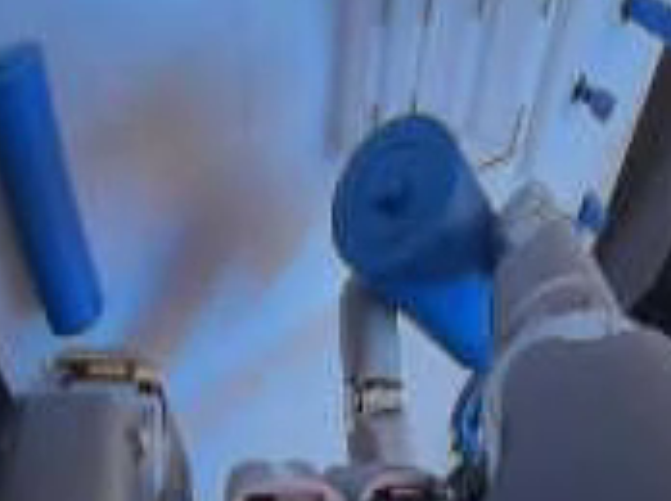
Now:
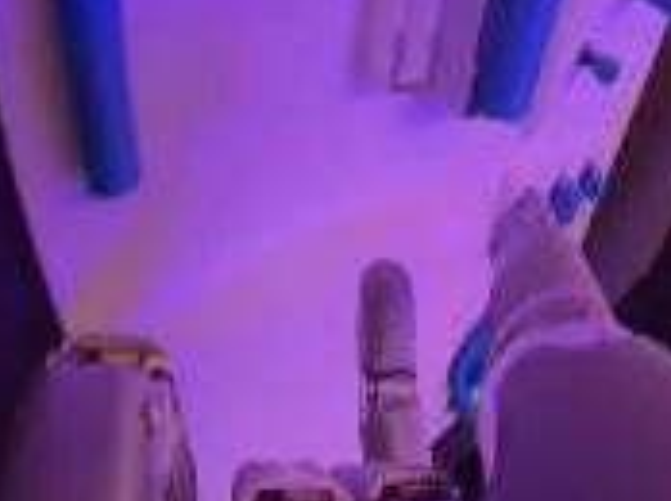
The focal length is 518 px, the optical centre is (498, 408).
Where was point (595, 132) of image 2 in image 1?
[592, 167]
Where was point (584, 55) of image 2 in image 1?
[577, 90]
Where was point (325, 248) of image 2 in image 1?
[312, 325]
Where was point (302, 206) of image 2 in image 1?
[283, 289]
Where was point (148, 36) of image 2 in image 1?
[98, 149]
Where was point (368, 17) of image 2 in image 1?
[338, 88]
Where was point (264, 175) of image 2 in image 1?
[239, 265]
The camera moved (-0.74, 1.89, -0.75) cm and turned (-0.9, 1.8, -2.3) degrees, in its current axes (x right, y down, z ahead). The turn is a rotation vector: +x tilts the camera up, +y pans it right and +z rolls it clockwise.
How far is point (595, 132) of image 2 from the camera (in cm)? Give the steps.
Same point in image 1: (592, 167)
Lens distortion: too large to triangulate
Depth by eye ≈ 32.9 cm
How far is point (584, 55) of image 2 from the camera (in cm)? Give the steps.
Same point in image 1: (577, 90)
Lens distortion: too large to triangulate
Depth by eye ≈ 24.4 cm
